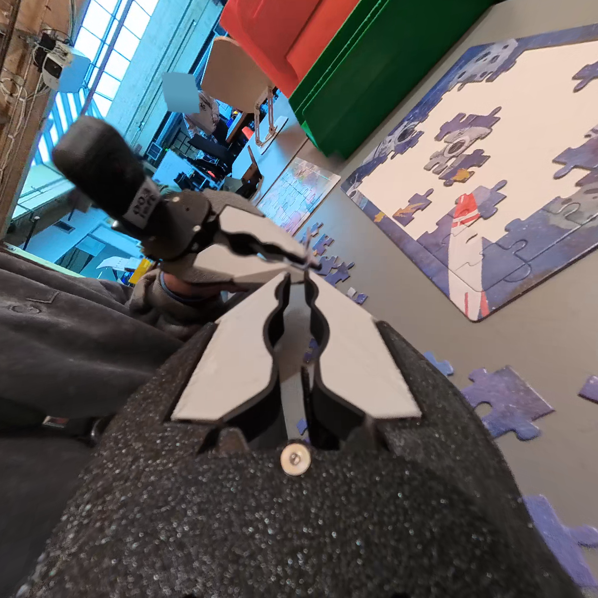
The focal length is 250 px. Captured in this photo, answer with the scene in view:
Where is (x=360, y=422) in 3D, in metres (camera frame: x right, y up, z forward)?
(0.016, -0.032, 0.064)

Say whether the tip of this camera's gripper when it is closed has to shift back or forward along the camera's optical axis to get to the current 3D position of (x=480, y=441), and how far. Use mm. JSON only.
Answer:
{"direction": "back", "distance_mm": 94}

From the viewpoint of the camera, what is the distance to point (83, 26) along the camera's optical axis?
3876mm

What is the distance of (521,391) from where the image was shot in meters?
0.131

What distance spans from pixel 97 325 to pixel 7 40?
5.291 m

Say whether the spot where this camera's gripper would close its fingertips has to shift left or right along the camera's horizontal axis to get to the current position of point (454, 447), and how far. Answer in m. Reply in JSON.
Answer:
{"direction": "right", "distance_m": 0.036}

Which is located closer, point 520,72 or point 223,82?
point 520,72

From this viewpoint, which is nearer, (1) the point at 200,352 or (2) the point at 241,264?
(1) the point at 200,352

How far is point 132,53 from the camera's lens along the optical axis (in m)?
4.450

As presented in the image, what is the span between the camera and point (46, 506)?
160 mm

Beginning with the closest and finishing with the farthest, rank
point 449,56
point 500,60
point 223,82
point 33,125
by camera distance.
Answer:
1. point 500,60
2. point 449,56
3. point 223,82
4. point 33,125

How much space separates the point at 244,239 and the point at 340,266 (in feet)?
0.400

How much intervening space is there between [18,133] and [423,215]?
5802 millimetres

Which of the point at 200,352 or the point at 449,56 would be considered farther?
the point at 449,56

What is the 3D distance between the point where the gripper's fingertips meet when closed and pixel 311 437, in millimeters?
148

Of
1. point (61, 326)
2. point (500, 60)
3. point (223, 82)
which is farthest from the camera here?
point (223, 82)

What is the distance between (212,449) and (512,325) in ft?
0.568

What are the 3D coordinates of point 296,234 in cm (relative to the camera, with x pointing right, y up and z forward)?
(-0.4, 10.9, 42.7)

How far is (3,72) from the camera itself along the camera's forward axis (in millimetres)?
3220

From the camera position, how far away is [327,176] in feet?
1.458

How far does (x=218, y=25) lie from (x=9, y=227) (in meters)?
5.206

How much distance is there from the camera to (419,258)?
8.60 inches

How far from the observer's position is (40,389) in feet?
0.641

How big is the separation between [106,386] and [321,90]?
0.435m

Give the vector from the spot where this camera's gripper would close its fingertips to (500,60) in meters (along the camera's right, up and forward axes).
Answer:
(0.209, 0.231, 0.107)

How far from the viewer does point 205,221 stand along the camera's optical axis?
22.4cm

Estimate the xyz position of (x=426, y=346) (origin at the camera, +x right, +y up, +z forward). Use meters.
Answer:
(0.091, -0.034, 0.180)
